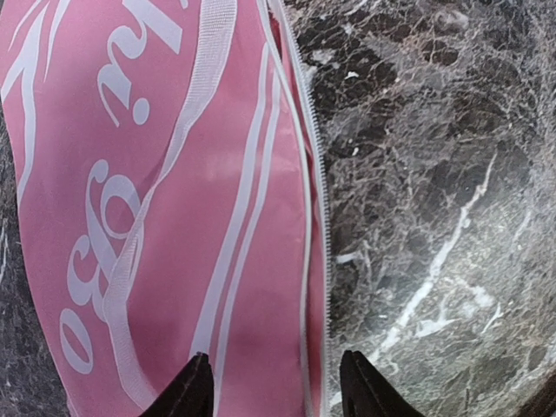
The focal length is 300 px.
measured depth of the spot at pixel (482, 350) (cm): 11.5
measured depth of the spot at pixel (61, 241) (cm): 14.0
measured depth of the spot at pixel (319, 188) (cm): 12.4
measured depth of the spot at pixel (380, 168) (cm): 12.1
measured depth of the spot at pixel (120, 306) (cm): 13.4
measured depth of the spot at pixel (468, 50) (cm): 11.1
